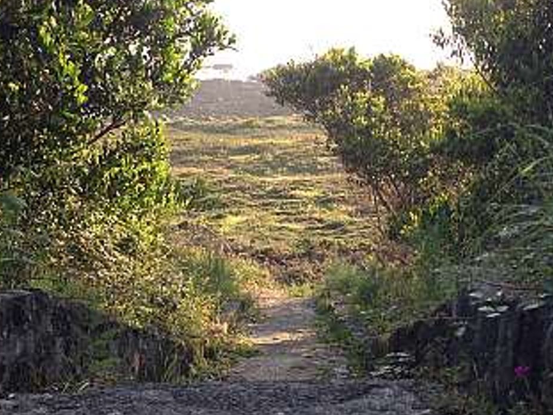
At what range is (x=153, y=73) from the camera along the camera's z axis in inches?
306

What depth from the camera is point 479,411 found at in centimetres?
349

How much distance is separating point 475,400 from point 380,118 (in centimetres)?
1402

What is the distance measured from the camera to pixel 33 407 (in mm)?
3946

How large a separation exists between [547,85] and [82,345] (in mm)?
4092

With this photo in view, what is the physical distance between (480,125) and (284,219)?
19.4 meters

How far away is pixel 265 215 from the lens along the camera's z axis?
28.2 m

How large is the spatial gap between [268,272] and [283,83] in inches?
170

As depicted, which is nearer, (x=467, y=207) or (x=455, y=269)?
(x=455, y=269)

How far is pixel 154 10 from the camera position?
767 cm

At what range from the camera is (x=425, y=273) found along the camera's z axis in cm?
870

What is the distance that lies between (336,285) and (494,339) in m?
11.5

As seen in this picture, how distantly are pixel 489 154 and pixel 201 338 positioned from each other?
3539 millimetres

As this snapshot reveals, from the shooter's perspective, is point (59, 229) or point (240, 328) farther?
point (240, 328)

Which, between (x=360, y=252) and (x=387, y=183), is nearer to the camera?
(x=387, y=183)

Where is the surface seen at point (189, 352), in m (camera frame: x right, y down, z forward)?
(-0.87, 1.44, 8.74)

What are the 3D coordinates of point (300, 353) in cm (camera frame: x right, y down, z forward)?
(27, 161, 971)

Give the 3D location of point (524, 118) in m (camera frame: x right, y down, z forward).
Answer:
(2.07, -0.74, 7.27)

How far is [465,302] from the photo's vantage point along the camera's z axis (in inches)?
165

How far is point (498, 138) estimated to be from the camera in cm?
779

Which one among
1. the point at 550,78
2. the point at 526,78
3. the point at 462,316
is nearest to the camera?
the point at 462,316

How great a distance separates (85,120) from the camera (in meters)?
6.88

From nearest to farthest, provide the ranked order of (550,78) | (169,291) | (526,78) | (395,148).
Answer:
(550,78), (526,78), (169,291), (395,148)
